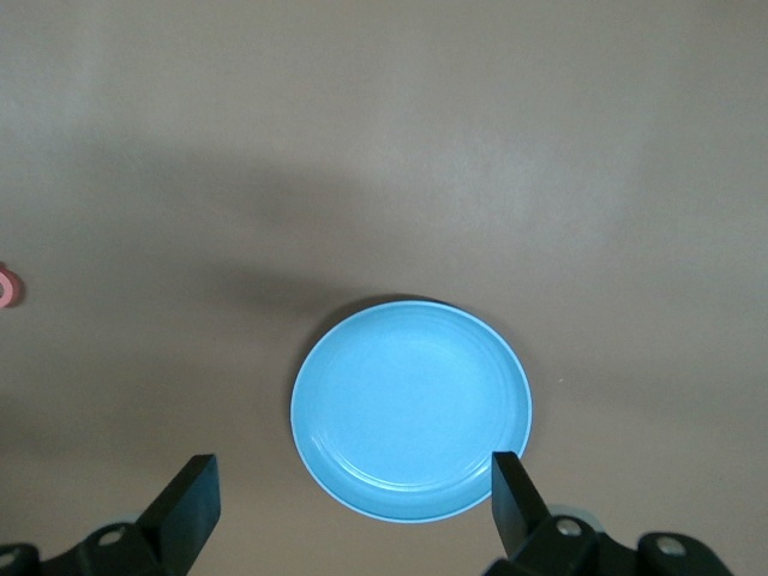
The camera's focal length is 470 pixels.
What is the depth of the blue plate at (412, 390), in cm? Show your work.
Real size ≈ 19.6 cm
Edge pixels: (337, 498), (482, 322)
Apparent size = √((482 − 337)² + (498 − 322)²) = 228 px
Distance from the camera = focal length × real size / apparent size = 470 × 19.6 / 228 = 40.4 cm
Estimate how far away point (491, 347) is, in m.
0.379
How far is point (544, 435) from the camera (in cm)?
41.0
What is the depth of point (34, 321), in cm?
38.9
